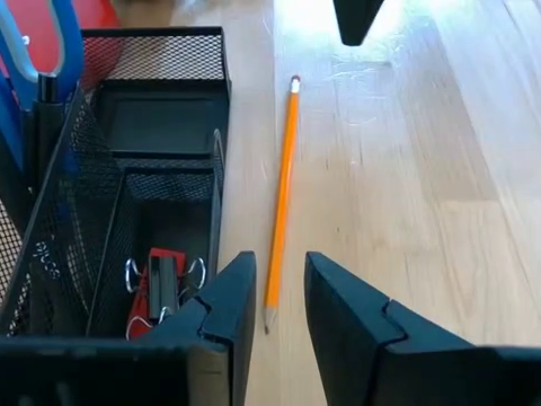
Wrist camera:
**What's the camera's distance to the orange pencil located at (x=292, y=114)?**
26.4 centimeters

**In the eye-in-hand camera, how far vertically is the orange pencil located at (x=292, y=114) from the gripper's approach line?**
up 2.8 centimeters

**how much to nudge the hand left or right for the orange pencil located at (x=292, y=114)**
right 2.4 centimeters

